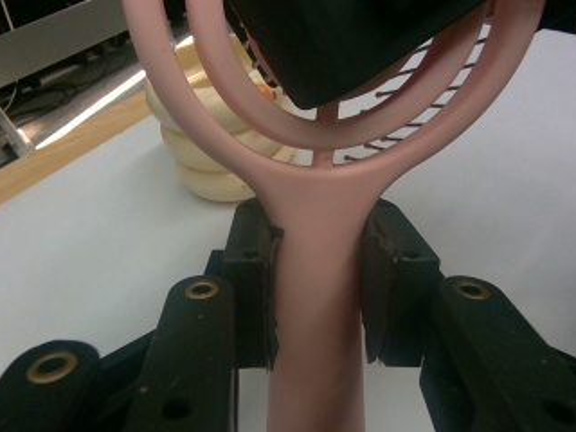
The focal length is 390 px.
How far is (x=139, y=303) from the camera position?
26.2 cm

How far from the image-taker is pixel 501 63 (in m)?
0.07

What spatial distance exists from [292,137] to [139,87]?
6.249 feet

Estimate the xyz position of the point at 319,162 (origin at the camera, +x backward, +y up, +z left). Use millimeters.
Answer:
(-79, 11, -6)

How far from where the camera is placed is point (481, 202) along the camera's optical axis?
0.29m

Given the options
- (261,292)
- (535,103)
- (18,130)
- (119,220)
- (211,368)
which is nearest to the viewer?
(211,368)

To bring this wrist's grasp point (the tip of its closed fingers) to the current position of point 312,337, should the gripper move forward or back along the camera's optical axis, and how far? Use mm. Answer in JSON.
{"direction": "back", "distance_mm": 23}

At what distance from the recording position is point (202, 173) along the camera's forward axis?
295mm

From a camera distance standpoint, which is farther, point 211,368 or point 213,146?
point 213,146

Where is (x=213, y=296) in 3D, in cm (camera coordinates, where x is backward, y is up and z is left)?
(-6.9, -1.4, 1.3)

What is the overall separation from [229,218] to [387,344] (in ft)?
0.77

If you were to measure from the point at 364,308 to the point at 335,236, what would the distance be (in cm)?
1.9

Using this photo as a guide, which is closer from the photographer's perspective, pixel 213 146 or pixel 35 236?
pixel 213 146

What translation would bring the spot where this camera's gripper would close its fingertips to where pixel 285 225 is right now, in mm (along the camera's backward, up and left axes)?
(30, 5, 7)

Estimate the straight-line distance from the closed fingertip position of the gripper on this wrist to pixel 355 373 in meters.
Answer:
0.04

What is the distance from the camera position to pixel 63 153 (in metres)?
0.43

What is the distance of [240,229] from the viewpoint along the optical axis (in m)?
0.09

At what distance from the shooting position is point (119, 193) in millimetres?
340

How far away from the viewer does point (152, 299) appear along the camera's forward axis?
10.35 inches

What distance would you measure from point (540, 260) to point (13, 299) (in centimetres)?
36.1

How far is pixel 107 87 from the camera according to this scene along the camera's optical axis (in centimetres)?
179.8

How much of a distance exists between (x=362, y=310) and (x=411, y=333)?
1.4 cm

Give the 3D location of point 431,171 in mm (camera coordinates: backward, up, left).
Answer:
(-313, 35, -113)

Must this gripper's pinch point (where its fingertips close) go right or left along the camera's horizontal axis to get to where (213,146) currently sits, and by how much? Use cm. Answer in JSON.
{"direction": "left", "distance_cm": 2.1}

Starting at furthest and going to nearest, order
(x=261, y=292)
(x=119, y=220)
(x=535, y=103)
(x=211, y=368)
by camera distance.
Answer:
(x=535, y=103) > (x=119, y=220) > (x=261, y=292) > (x=211, y=368)

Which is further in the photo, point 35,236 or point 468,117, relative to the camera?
point 35,236
